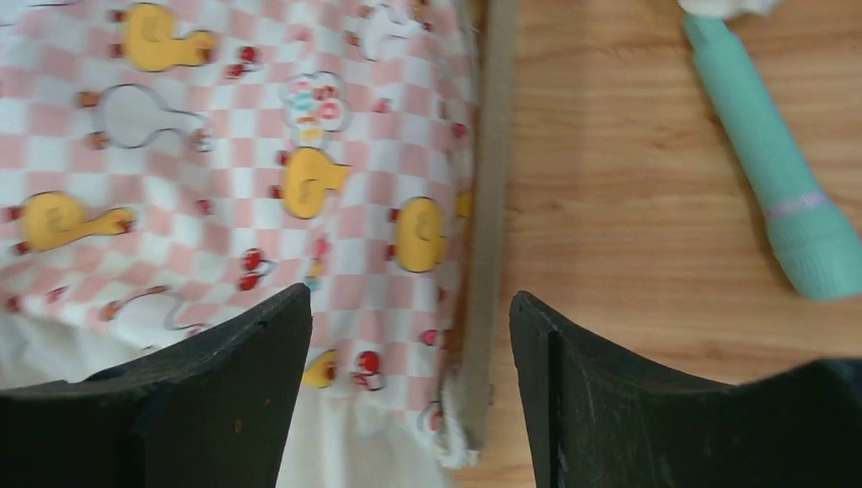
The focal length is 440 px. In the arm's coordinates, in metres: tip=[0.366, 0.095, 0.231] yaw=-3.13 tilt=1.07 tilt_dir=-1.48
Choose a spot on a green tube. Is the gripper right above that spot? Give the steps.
Green tube: pixel (812, 234)
Where the gripper would land: (438, 303)
Gap right in the picture ≈ 0.238 m
Gap up in the picture ≈ 0.046 m
Picture right, in the arm's axes = (cos(yaw), sin(yaw)) = (cos(-3.13), sin(-3.13)) = (-1.000, -0.012)
Picture up, in the arm's axes = (-sin(yaw), cos(yaw)) = (0.012, -1.000)
Move = gap right × picture right + gap up × picture up = 0.238 × (-1.000, -0.012) + 0.046 × (0.012, -1.000) = (-0.237, -0.049) m
New position = tip + move = (0.366, 0.095) + (-0.237, -0.049) = (0.129, 0.046) m
Length of the move = √((-0.237)² + (-0.049)²) = 0.242 m
Lined up (within 0.02 m)? 0.242 ≥ 0.02, so no
